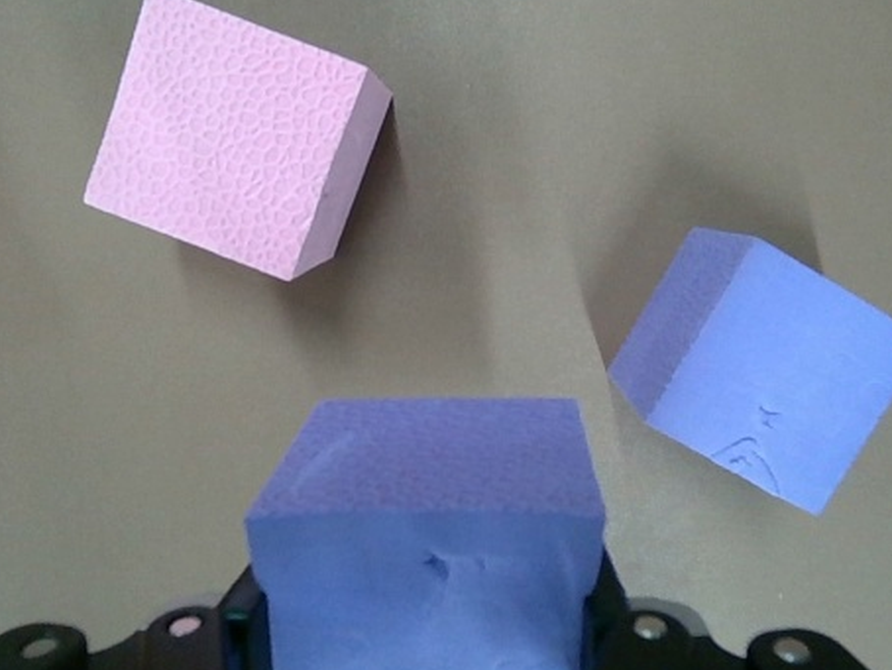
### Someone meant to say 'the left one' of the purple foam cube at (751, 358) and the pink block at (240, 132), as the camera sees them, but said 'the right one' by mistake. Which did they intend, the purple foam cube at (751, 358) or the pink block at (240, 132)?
the pink block

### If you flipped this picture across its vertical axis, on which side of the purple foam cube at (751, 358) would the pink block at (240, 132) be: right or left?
right

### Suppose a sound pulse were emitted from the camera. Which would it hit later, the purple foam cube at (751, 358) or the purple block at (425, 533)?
the purple foam cube

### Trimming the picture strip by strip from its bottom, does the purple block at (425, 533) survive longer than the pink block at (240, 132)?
no

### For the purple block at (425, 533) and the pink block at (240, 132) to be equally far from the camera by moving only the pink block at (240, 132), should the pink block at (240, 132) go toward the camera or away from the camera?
toward the camera

